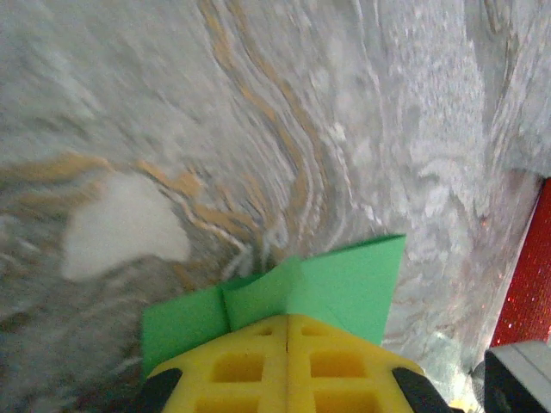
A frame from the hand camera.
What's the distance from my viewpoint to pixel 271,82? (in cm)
7.1 cm.

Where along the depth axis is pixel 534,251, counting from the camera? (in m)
0.312 m.

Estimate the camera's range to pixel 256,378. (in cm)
7.1 cm.

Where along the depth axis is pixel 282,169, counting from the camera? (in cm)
7.9 cm.

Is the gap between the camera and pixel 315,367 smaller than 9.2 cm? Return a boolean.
True

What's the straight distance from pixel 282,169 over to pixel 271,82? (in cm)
2.0 cm.

